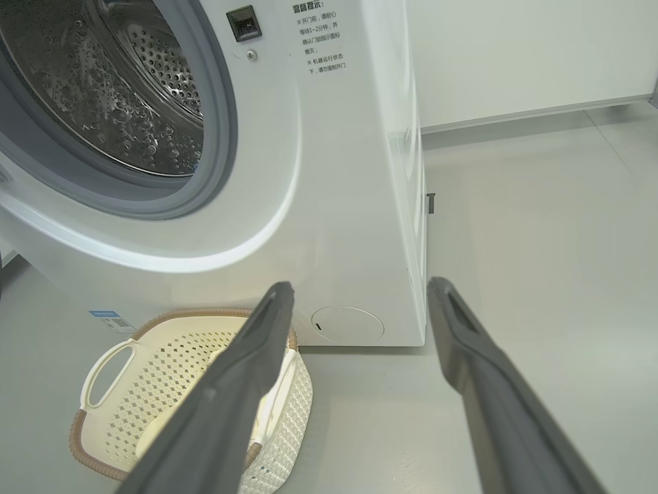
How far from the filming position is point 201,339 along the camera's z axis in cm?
58.0

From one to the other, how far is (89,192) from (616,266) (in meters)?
0.80

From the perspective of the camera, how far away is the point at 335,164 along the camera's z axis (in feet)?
1.02

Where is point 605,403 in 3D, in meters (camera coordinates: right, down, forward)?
(0.355, 0.202, 0.397)

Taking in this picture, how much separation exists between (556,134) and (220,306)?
35.68 inches

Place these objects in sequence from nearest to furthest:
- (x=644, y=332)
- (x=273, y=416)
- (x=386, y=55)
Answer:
1. (x=386, y=55)
2. (x=273, y=416)
3. (x=644, y=332)

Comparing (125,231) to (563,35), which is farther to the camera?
(563,35)

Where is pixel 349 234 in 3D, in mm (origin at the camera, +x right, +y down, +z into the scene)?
(23, -14, 367)

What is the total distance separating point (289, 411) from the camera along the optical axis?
415 millimetres

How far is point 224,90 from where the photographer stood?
1.005 ft

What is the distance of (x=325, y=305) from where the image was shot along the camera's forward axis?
474mm

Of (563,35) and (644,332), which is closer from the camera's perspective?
(644,332)

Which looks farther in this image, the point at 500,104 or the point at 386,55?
the point at 500,104

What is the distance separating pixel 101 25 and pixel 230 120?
398mm

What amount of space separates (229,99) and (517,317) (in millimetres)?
507

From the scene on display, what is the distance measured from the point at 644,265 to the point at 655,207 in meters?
0.16

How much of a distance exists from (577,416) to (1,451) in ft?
3.15

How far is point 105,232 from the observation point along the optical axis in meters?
0.49

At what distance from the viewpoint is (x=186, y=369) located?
0.60 metres

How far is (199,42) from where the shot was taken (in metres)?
0.28

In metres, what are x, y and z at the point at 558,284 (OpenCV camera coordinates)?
(0.390, 0.064, 0.538)

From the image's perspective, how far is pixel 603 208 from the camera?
62.0cm

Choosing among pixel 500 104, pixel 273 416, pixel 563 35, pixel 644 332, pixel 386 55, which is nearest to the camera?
pixel 386 55
